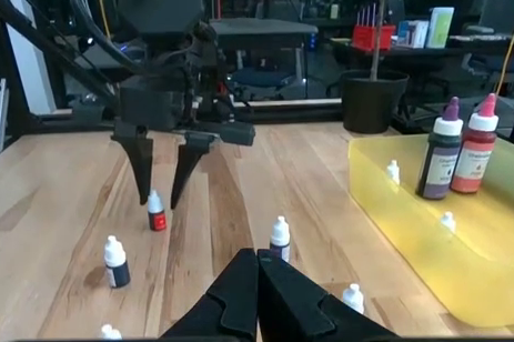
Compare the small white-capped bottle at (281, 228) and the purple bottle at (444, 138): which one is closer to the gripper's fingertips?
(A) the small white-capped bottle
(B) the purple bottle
A
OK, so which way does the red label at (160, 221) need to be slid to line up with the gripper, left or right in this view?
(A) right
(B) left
A
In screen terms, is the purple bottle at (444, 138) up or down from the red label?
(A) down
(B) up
B
